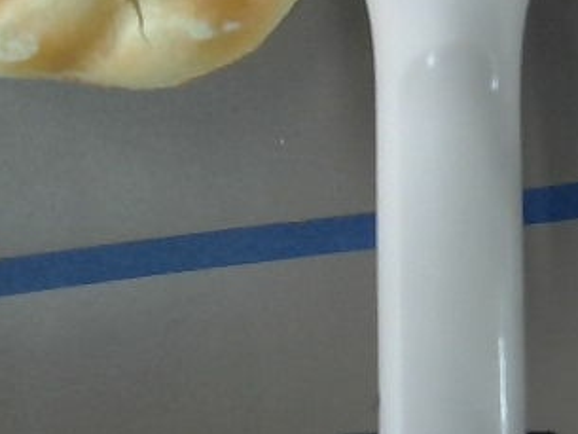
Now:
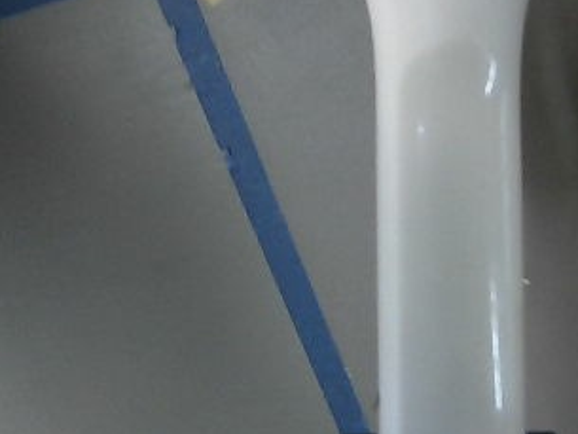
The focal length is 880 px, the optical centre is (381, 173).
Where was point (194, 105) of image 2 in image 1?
out of view
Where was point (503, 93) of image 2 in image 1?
moved
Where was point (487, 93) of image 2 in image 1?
moved
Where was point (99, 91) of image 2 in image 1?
out of view
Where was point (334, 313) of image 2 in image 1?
out of view
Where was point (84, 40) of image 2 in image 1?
out of view
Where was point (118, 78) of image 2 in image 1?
out of view
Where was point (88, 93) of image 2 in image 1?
out of view
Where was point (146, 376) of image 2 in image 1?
out of view
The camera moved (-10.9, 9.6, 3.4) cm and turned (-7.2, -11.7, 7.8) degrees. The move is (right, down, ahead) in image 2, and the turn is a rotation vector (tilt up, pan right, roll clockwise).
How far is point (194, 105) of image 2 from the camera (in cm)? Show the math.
Same point in image 1: out of view, so can't triangulate
Depth ≈ 23.9 cm
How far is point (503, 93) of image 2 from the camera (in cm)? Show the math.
Same point in image 1: it moved, so can't triangulate
Depth ≈ 12.0 cm
